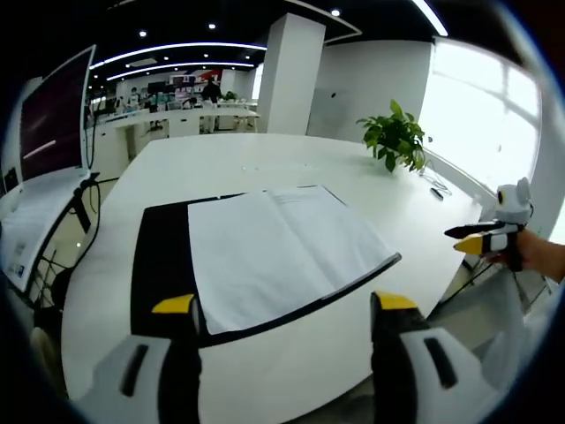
Between the point at (260, 371) and the folder seen at (163, 256), which is at greater depth?
[A] the point at (260, 371) [B] the folder seen at (163, 256)
[B]
What is the depth value of the point at (353, 314)?
[A] 22.7 centimetres [B] 15.9 centimetres [C] 11.1 centimetres
[A]
Roughly how far is the point at (319, 105) from the point at (234, 108) in the actual scene?
[A] 99.7 centimetres [B] 174.6 centimetres
[B]
Which lies at a shorter distance from the camera: the point at (319, 105) or the point at (211, 124)?
[A] the point at (211, 124) [B] the point at (319, 105)
[B]
Which one is farther, camera-wise: the point at (274, 169) or the point at (428, 239)?
[A] the point at (428, 239) [B] the point at (274, 169)
[B]
I'd like to know the distance between the point at (428, 239) and the folder seen at (163, 256).
[A] 93.6 centimetres [B] 62.6 centimetres [C] 140.1 centimetres
[B]
